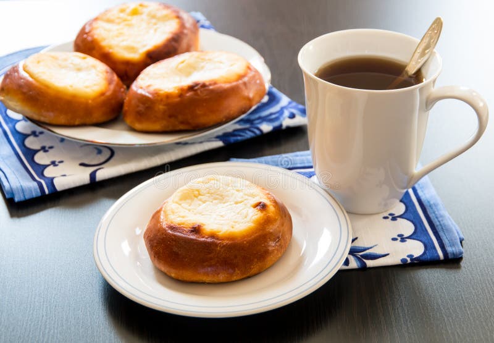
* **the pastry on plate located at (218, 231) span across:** 9.5 centimetres
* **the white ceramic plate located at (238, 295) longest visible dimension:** 16.9 centimetres
